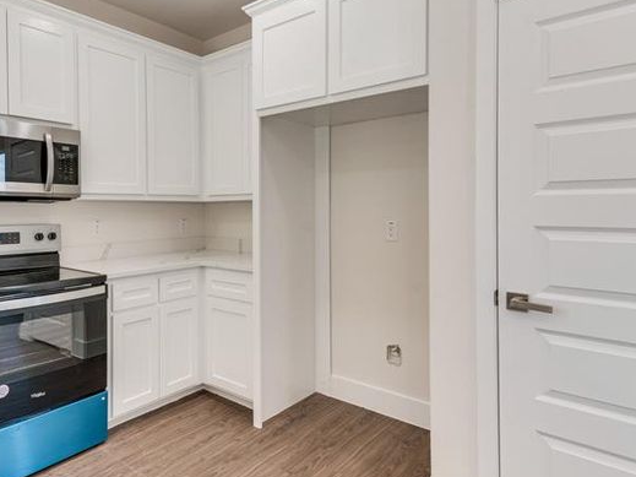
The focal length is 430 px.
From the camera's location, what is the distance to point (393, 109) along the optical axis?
2.71 meters

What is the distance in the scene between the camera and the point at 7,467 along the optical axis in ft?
6.29

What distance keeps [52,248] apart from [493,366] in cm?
254

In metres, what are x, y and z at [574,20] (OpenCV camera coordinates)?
(0.88, -0.79, 1.72)

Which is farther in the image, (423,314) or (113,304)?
(423,314)

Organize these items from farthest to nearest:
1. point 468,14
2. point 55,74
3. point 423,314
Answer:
point 423,314 → point 55,74 → point 468,14

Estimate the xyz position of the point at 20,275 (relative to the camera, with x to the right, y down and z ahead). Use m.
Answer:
(-1.74, 0.22, 2.24)

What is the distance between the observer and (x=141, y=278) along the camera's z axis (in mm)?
2616

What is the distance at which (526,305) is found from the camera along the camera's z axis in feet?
6.13

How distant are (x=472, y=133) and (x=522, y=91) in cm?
22

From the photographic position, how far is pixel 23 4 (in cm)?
209

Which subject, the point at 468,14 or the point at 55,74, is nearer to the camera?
the point at 468,14

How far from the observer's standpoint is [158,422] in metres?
2.72

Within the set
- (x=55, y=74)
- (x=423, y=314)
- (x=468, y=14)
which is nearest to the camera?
(x=468, y=14)

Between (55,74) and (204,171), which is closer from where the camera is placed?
(55,74)

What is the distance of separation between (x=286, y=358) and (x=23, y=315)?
1685mm

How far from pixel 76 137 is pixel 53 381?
140 cm

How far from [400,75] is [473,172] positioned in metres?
0.59

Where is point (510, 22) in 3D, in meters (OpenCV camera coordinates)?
(0.71, -0.85, 1.81)

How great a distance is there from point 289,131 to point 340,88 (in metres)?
0.68

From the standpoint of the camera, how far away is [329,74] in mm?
2354

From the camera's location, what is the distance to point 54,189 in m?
2.26

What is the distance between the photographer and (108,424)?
2.45 meters
